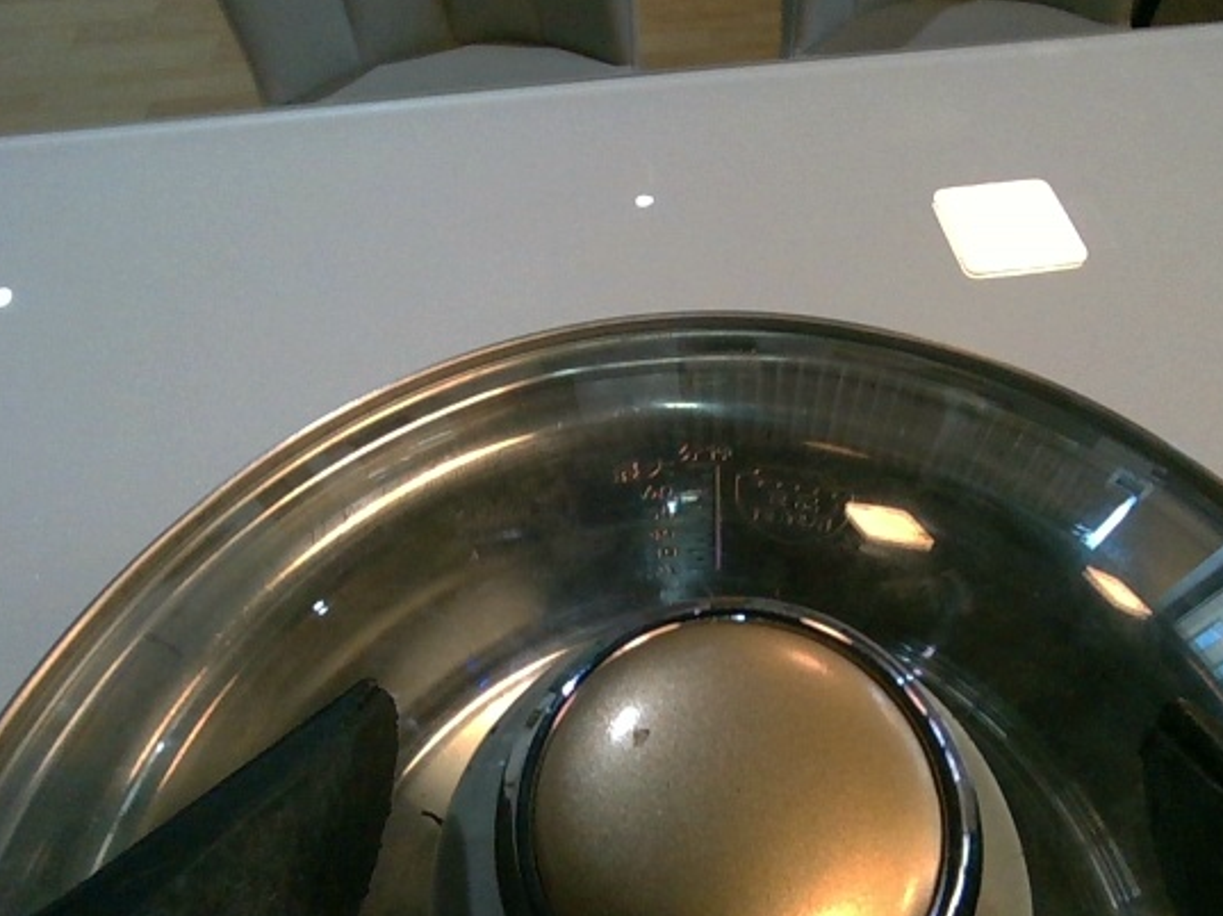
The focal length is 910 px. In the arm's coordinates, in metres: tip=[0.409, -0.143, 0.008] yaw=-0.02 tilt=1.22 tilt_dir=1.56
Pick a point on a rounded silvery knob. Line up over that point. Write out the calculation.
Rounded silvery knob: pixel (732, 791)
Going straight down, the gripper lands at: (762, 720)
Offset right in the picture ~ -0.004 m
Offset up in the picture ~ -0.014 m
Picture right, in the arm's axes = (cos(yaw), sin(yaw)) = (cos(-0.02), sin(-0.02)) = (1.000, -0.020)
Picture up, in the arm's axes = (-sin(yaw), cos(yaw)) = (0.020, 1.000)
Move = offset right * picture right + offset up * picture up = -0.004 * (1.000, -0.020) + (-0.014) * (0.020, 1.000) = (-0.004, -0.014) m
Target = tip + move = (0.409, -0.143) + (-0.004, -0.014) = (0.405, -0.157) m
Length of the move = sqrt((-0.004)**2 + (-0.014)**2) = 0.015 m
Lined up before moving (within 0.02 m)? 0.015 < 0.02, so yes
